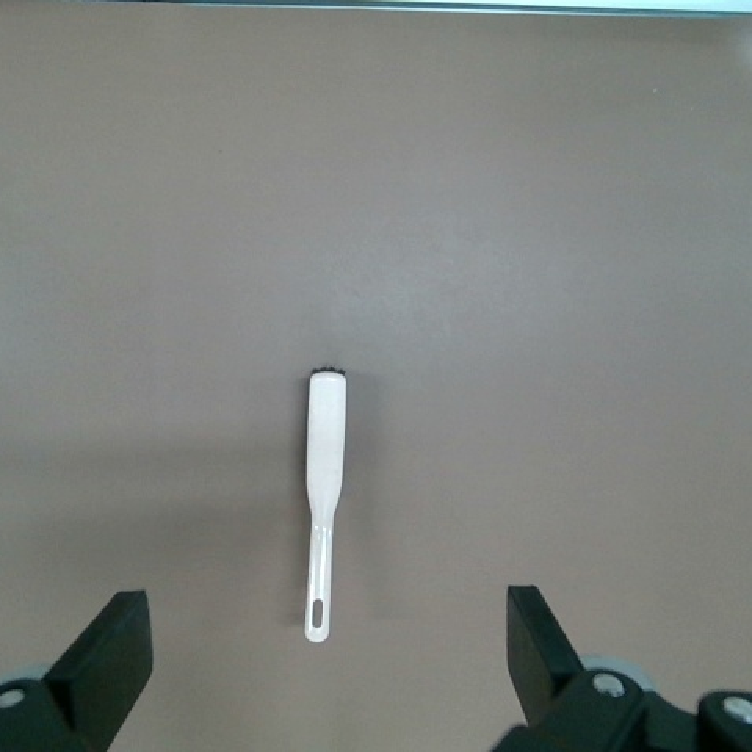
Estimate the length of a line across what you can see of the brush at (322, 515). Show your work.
Actual span: about 28.3 cm
Edges: (319, 641), (327, 370)
Apparent span = sqrt((327 - 319)^2 + (641 - 370)^2) = 271 px
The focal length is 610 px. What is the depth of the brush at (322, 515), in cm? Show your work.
Depth = focal length * actual span / apparent span = 610 * 28.3 / 271 = 63.7 cm
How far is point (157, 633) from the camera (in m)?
0.69
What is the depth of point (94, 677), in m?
0.12
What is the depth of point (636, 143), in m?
0.68
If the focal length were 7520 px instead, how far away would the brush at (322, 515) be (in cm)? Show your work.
Depth = focal length * actual span / apparent span = 7520 * 28.3 / 271 = 785.3 cm
